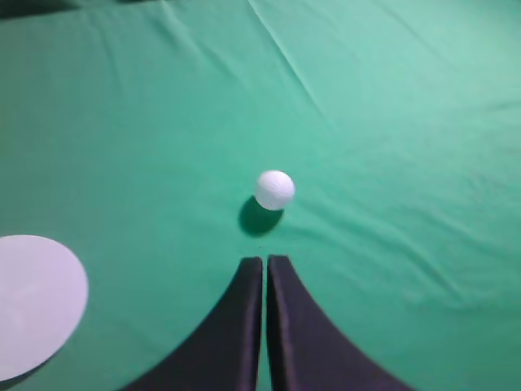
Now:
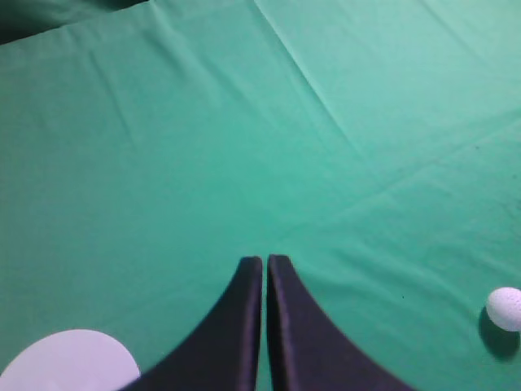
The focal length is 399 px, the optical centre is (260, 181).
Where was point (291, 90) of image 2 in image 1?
[275, 71]
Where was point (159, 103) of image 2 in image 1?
[154, 70]
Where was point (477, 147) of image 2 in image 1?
[444, 129]
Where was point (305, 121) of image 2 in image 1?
[284, 96]
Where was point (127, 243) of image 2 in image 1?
[105, 174]
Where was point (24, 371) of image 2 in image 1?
out of view
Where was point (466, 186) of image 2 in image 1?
[431, 159]
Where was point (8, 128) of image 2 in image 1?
[18, 77]
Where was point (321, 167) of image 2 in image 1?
[295, 132]
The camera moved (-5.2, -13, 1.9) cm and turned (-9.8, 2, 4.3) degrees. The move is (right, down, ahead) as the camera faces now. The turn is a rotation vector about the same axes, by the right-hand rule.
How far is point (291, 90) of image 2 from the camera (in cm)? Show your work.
In image 1: (275, 71)
Lens distortion: small
Corrected for the turn = (275, 71) rotated by (9.8, -2, -4.3) degrees = (250, -7)
Disparity in y = -7 - 90 = -97 px
Pixels from centre = -7 - 181 = -188 px
Depth = (focal length · move down - pixels from centre · move ahead) / disparity = (399 · (-13) - (-188) · 1.9) / (-97) = (-5187 - (-357.2)) / (-97) = -4829.8 / (-97) = 49.8 cm
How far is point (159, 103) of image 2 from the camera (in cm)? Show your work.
In image 1: (154, 70)
Lens distortion: small
Corrected for the turn = (154, 70) rotated by (9.8, -2, -4.3) degrees = (120, 0)
Disparity in y = 0 - 103 = -103 px
Pixels from centre = 0 - 181 = -181 px
Depth = (focal length · move down - pixels from centre · move ahead) / disparity = (399 · (-13) - (-181) · 1.9) / (-103) = (-5187 - (-343.9)) / (-103) = -4843.1 / (-103) = 47.0 cm
